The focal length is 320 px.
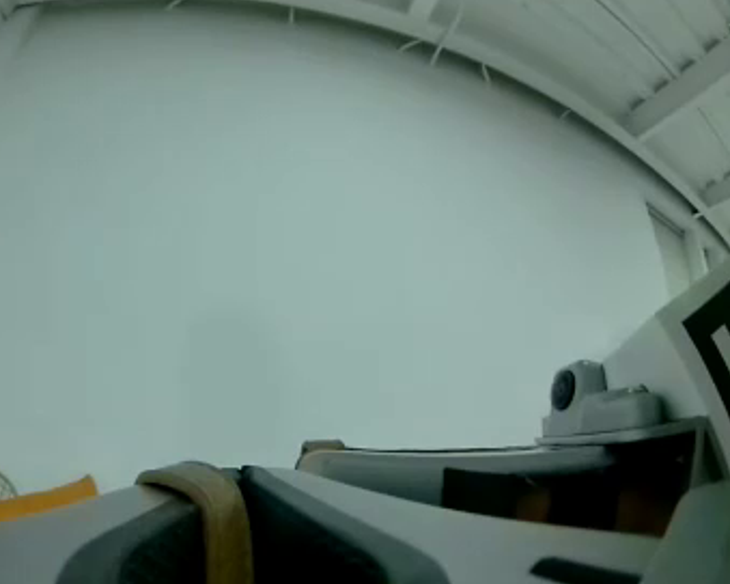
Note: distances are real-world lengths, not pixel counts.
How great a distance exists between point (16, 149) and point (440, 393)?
188.7 cm

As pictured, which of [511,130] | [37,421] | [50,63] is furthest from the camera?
[511,130]

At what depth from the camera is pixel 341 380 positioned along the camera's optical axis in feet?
3.446

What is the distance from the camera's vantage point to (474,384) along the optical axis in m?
1.284

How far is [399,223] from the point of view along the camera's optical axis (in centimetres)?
134.7

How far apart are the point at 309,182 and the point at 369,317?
0.561 metres

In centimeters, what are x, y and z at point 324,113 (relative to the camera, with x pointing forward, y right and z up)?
(137.3, -14.0, 79.4)

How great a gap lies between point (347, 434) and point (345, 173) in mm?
979

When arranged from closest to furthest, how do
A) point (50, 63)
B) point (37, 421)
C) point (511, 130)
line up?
point (37, 421)
point (50, 63)
point (511, 130)

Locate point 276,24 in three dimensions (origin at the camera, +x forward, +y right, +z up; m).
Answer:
(1.475, -0.358, 1.460)

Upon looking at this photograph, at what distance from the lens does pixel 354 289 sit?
3.838ft

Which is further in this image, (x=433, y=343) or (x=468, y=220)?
(x=468, y=220)

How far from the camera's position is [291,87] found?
1352 millimetres

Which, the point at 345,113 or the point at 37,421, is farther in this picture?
the point at 345,113

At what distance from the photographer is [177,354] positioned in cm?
84.4

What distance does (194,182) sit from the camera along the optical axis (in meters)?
1.029

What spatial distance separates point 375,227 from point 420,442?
31.42 inches

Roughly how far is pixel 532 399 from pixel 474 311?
1.557ft

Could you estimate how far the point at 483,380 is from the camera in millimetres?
1308

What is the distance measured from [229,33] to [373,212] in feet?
3.929

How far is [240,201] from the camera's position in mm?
1083

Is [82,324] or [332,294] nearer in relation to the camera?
[82,324]

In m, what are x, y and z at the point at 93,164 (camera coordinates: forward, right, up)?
(0.869, -0.941, 0.502)
